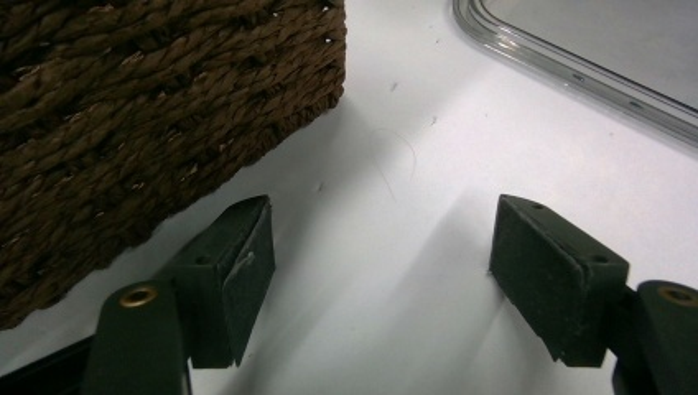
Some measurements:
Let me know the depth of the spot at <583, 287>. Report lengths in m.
0.061 m
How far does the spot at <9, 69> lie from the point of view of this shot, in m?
0.062 m
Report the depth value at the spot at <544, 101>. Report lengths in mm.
137 mm
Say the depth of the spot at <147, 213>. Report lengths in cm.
9.7 cm
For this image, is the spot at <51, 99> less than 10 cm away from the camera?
yes
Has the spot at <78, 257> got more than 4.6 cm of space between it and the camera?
yes
